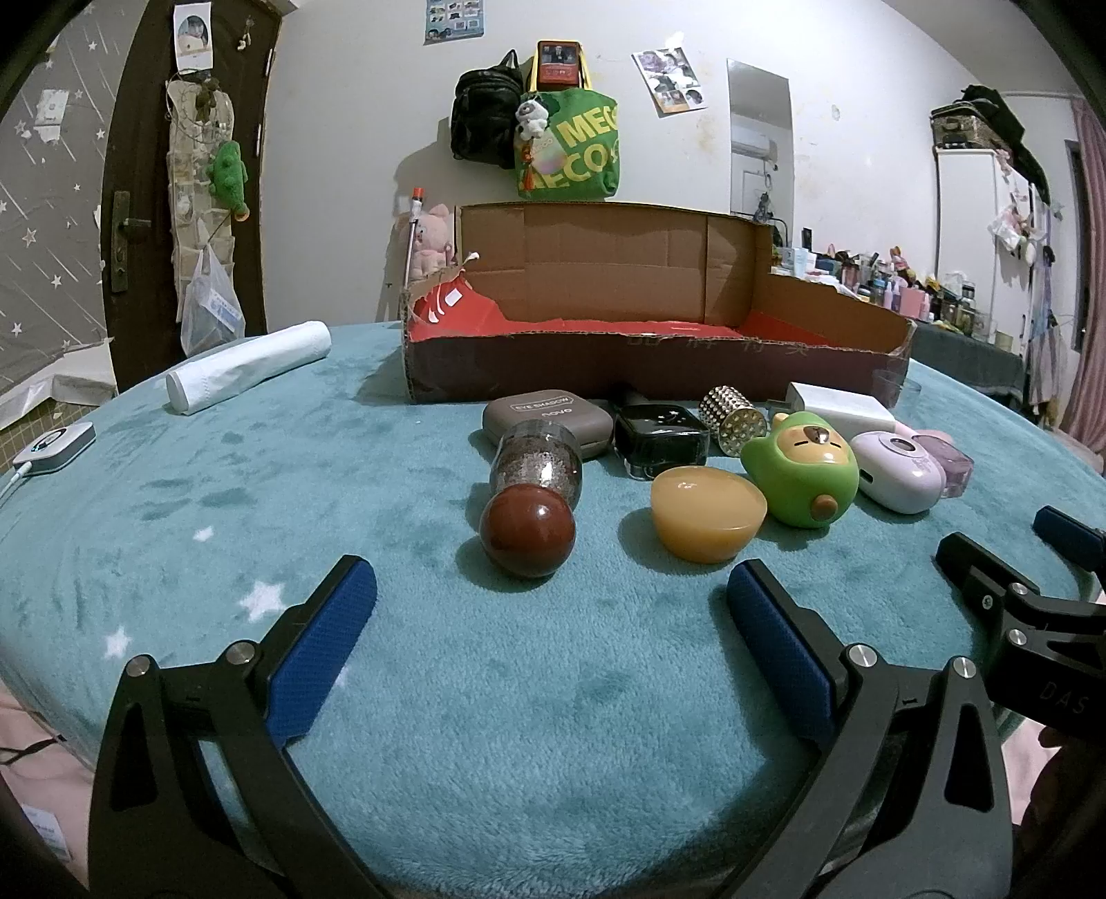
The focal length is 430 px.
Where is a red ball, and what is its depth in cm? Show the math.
Pixel: (527, 529)
Endpoints: (485, 508), (571, 551)
Size in pixels = sqrt((571 - 485)**2 + (551 - 508)**2) = 96 px
Actual size ~ 2.5 cm
Depth = focal length * actual size / size in pixels = 430 * 2.5 / 96 = 11.2 cm
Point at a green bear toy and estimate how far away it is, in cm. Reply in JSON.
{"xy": [804, 469], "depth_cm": 12.3}
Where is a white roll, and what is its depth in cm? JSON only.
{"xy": [201, 382], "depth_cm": 23.0}
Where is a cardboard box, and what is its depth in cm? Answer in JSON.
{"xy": [551, 260], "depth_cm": 44.4}
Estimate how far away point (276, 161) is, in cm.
108.8
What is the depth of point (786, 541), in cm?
12.7
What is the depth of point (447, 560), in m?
0.121
